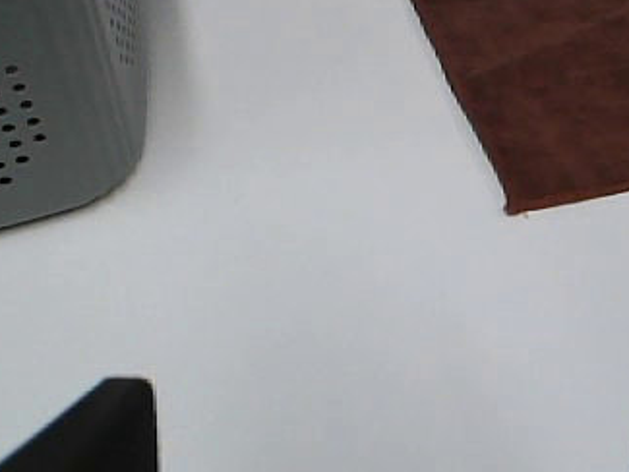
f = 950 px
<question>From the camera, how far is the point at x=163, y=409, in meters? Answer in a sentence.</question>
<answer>From the viewpoint of this photo, the point at x=163, y=409 is 0.411 m away.</answer>
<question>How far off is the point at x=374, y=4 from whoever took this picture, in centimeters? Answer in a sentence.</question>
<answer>The camera sees the point at x=374, y=4 at a depth of 56.7 cm.</answer>
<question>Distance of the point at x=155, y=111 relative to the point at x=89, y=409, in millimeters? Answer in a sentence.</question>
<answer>From the point at x=89, y=409 to the point at x=155, y=111 it is 428 mm.</answer>
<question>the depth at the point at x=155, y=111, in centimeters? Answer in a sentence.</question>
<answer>Seen from the camera, the point at x=155, y=111 lies at a depth of 52.3 cm.</answer>
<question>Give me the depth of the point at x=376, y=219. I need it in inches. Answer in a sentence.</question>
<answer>The point at x=376, y=219 appears at a camera distance of 18.3 in.</answer>
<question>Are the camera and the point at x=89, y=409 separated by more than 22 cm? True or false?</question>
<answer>false</answer>
